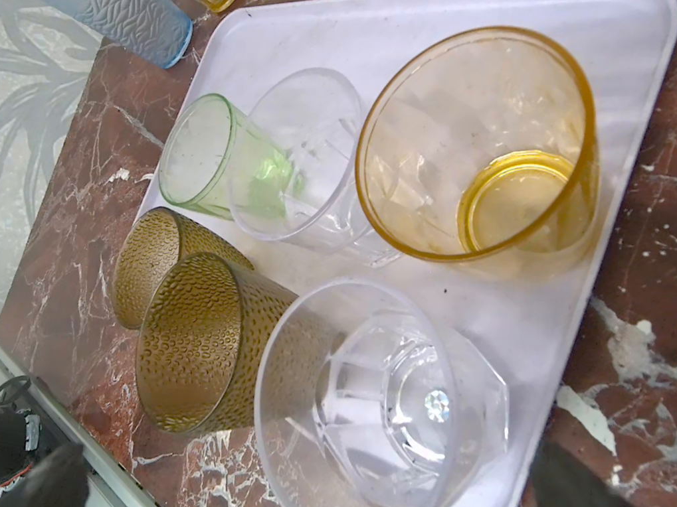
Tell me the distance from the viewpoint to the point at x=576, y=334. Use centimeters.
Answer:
Roughly 20.2cm.
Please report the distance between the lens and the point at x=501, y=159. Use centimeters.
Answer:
About 23.7cm.
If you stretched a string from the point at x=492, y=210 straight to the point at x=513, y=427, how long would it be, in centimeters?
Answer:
Around 9.6cm, point to point.
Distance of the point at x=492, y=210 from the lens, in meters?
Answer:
0.239m from the camera.
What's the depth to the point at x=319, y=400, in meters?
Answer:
Roughly 0.211m from the viewpoint.
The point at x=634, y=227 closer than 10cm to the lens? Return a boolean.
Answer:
false
